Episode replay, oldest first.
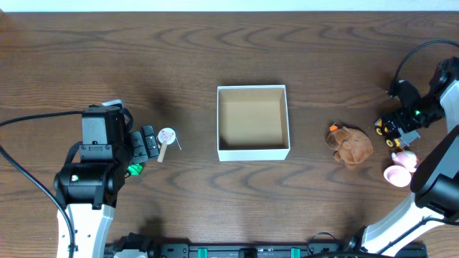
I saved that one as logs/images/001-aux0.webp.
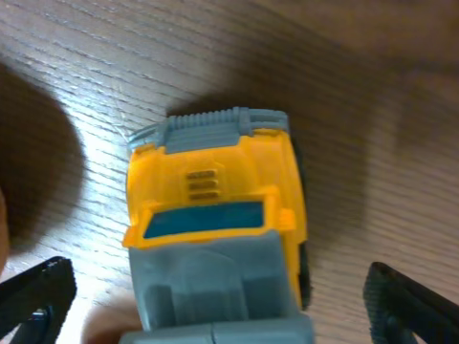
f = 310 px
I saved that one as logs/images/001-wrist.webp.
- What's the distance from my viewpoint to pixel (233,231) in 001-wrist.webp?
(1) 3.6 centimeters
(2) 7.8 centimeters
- (2)
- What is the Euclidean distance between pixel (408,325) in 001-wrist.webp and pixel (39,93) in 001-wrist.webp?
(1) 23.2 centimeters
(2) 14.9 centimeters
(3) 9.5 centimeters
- (2)
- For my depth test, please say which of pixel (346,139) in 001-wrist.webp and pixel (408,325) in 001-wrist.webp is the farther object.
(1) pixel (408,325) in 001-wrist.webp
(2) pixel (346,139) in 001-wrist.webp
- (2)
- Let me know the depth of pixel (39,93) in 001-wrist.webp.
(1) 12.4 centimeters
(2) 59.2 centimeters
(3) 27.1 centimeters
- (1)
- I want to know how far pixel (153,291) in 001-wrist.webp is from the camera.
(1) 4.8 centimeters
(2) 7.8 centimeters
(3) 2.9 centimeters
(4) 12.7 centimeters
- (2)
